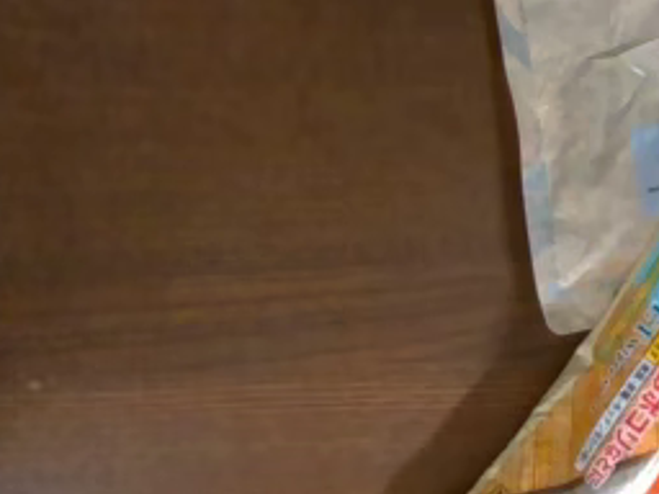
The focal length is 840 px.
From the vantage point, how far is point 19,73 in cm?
31.0

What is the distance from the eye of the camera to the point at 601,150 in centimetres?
28.4

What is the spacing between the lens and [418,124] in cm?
30.5

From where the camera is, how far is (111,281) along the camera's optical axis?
0.31m

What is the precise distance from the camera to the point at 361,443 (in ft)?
1.01

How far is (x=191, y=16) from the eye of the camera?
308mm

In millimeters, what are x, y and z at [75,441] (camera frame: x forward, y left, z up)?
(312, 86, -68)

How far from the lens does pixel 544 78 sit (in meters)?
0.29

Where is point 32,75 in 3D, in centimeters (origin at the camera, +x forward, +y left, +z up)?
(31.0, 9.6, 5.7)

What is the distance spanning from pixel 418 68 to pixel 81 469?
0.605 ft

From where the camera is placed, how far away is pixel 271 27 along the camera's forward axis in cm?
30.6

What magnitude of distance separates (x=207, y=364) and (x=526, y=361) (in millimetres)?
115

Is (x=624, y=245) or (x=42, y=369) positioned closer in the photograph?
(x=624, y=245)

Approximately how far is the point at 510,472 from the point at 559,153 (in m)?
0.11

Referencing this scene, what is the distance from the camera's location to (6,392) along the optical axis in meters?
0.31

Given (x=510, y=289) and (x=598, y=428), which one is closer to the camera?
(x=598, y=428)

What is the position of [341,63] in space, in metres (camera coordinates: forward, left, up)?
(0.306, -0.006, 0.065)

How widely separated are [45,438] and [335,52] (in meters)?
0.17

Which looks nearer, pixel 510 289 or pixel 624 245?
pixel 624 245

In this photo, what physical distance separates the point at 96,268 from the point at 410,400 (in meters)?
0.12

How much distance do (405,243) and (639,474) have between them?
116 millimetres
